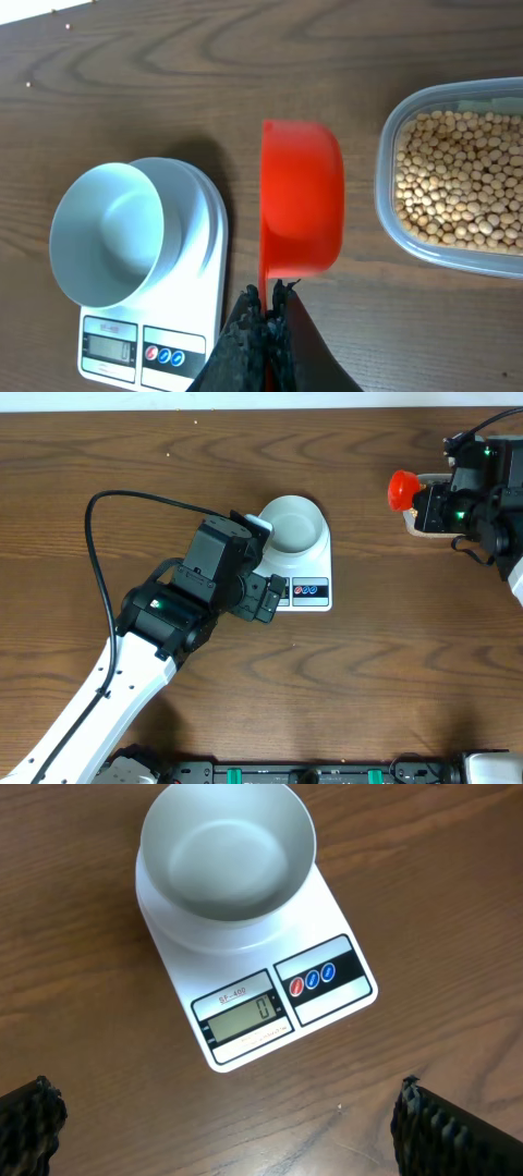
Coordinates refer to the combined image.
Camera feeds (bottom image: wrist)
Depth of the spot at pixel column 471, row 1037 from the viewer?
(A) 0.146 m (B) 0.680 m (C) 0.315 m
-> C
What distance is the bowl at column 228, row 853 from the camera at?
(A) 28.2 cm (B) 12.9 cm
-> A
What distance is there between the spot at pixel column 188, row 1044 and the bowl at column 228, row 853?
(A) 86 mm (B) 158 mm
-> B
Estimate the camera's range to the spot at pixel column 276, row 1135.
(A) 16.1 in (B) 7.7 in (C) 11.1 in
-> C
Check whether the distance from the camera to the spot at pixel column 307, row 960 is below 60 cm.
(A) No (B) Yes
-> B
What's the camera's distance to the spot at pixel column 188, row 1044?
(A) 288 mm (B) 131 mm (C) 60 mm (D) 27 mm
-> A
